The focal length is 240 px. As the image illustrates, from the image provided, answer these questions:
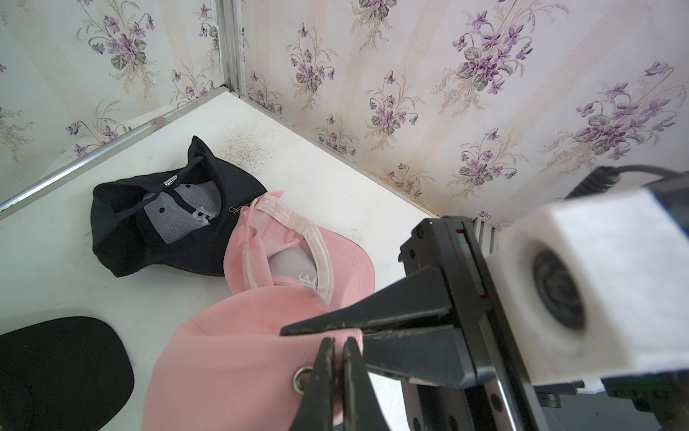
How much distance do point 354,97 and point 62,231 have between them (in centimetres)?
57.0

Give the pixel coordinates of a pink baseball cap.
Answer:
[230, 369]

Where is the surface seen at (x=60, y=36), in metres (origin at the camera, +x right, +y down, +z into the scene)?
(-0.415, -0.245, 0.357)

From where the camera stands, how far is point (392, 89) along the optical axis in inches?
20.35

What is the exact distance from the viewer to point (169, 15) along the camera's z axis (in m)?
0.469

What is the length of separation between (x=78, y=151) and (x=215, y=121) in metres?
0.245

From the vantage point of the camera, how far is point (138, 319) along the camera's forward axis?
1.093 feet

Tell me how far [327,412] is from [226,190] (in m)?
0.407

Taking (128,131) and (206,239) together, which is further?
(128,131)

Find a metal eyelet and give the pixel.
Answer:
(303, 381)

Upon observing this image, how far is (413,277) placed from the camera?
116 mm

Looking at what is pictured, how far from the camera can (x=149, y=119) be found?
0.532 m

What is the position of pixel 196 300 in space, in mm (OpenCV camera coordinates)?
(-216, 124, 363)

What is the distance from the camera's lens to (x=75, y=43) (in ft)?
1.229

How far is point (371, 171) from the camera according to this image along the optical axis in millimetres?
679

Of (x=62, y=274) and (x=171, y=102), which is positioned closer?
(x=62, y=274)

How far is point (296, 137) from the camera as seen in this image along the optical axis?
0.598m

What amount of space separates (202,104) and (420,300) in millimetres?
656

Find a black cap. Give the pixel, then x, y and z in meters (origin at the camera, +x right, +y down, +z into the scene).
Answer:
(167, 209), at (-0.281, -0.005, 0.393)
